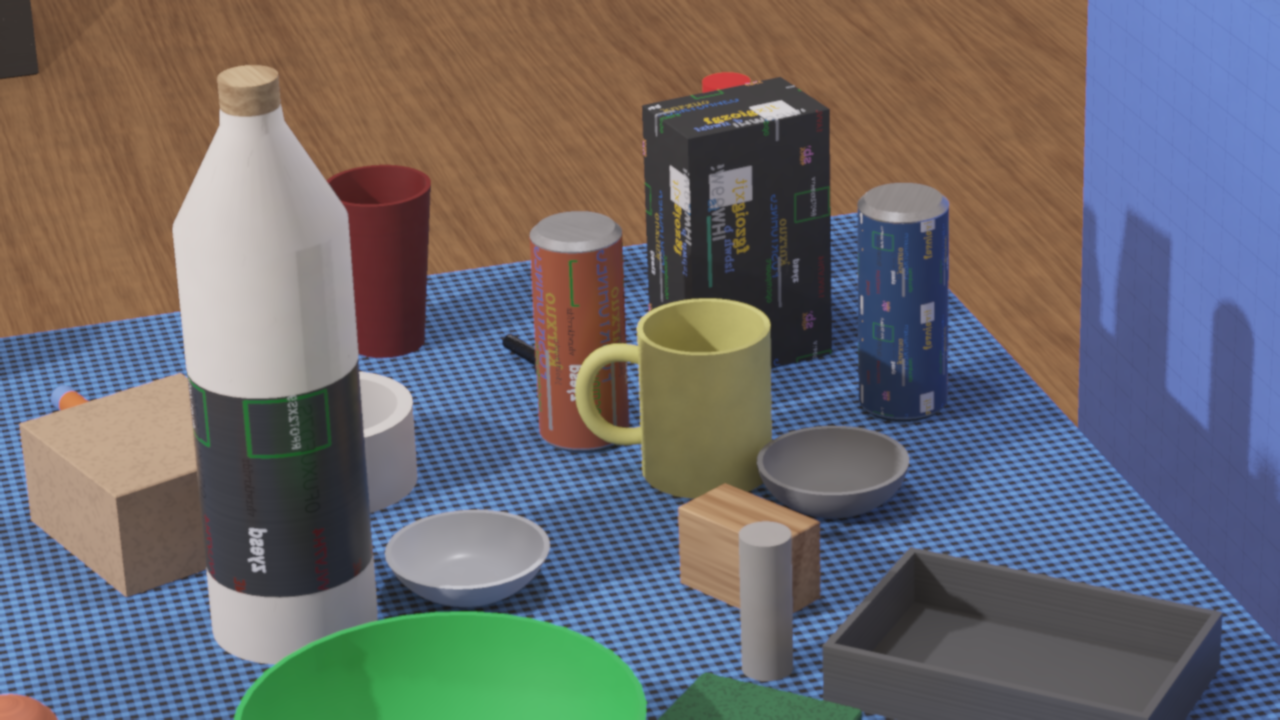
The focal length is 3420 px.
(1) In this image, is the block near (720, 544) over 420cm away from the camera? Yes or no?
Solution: no
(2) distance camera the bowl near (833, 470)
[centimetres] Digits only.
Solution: 195
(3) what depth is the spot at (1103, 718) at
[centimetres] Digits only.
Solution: 166
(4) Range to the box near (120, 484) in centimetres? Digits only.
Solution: 184
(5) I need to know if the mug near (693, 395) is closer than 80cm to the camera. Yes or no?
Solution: no
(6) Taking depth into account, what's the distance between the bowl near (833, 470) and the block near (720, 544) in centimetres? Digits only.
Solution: 16
